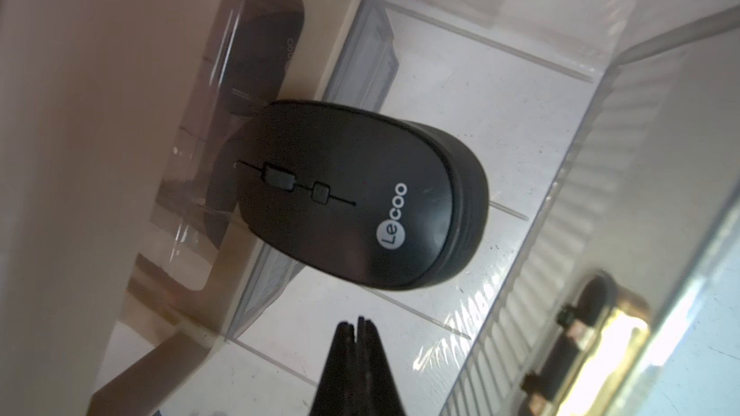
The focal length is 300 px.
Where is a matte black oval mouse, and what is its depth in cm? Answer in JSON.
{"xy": [361, 189], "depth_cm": 10.3}
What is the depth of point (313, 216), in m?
0.108
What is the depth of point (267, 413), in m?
0.341
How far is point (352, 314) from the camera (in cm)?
30.8
